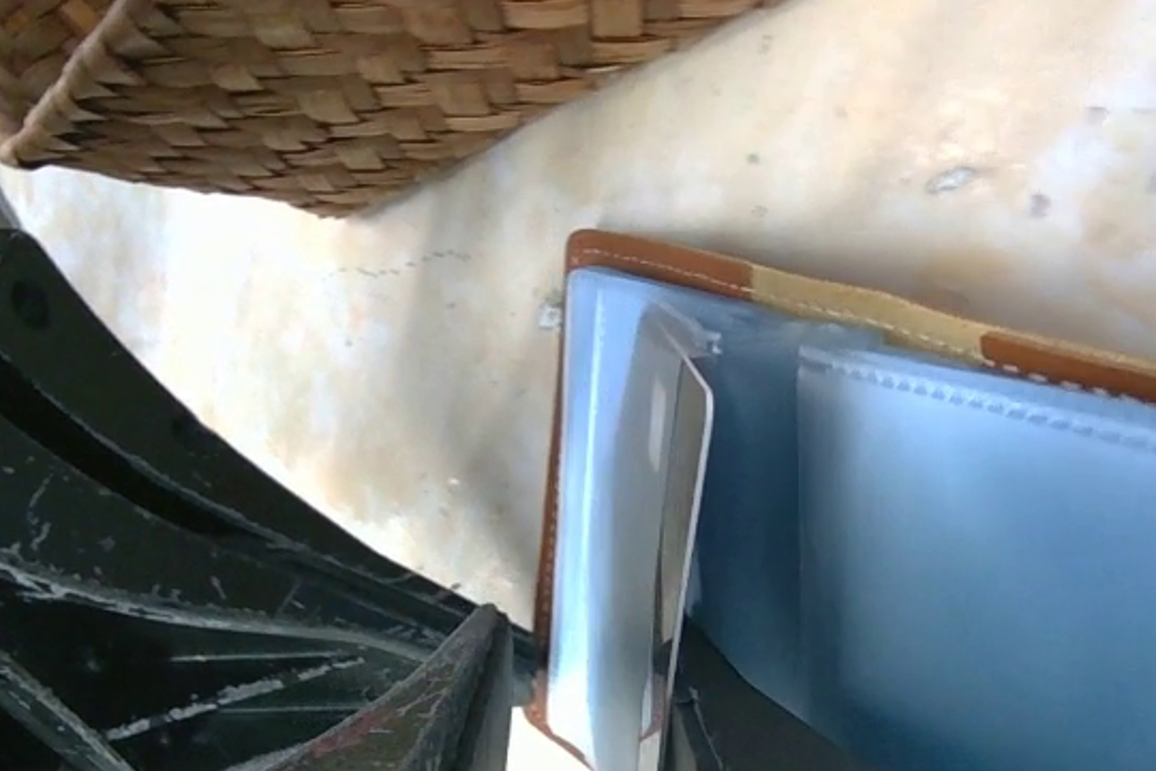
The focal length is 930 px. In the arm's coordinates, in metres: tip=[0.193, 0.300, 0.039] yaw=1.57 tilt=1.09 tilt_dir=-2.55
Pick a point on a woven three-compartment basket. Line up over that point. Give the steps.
Woven three-compartment basket: pixel (300, 91)
Where the gripper would land: (618, 616)
Error right in the picture ≈ -0.046 m
Error up in the picture ≈ 0.090 m
Picture right, in the arm's axes = (cos(yaw), sin(yaw)) = (cos(1.57), sin(1.57)) = (0.001, 1.000)
Picture up, in the arm's axes = (-sin(yaw), cos(yaw)) = (-1.000, 0.001)
Move = error right × picture right + error up × picture up = -0.046 × (0.001, 1.000) + 0.090 × (-1.000, 0.001) = (-0.090, -0.046) m
New position = tip + move = (0.193, 0.300) + (-0.090, -0.046) = (0.103, 0.254) m
Distance to move = √((-0.090)² + (-0.046)²) = 0.101 m
Lined up before moving (within 0.02 m)? 0.101 ≥ 0.02, so no
